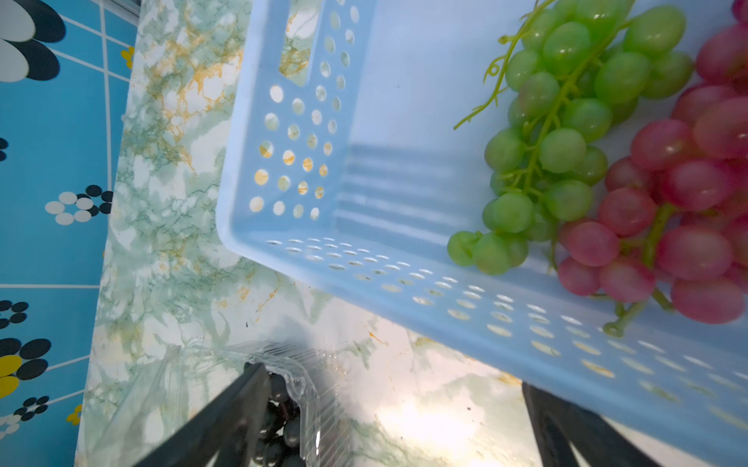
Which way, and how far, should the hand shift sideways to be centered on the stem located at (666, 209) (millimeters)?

113 mm to the right

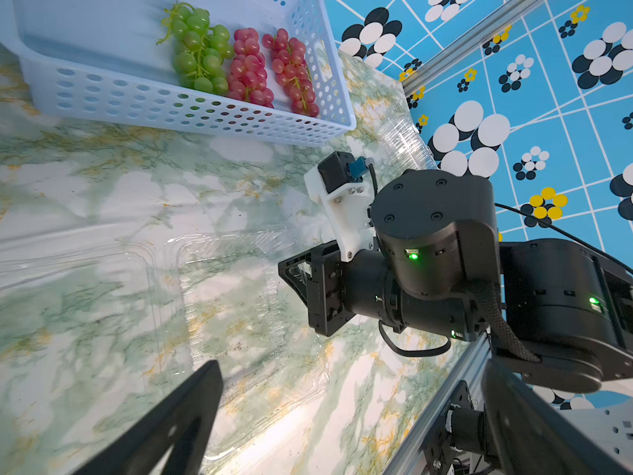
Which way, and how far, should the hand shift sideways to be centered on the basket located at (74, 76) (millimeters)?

197 mm to the left

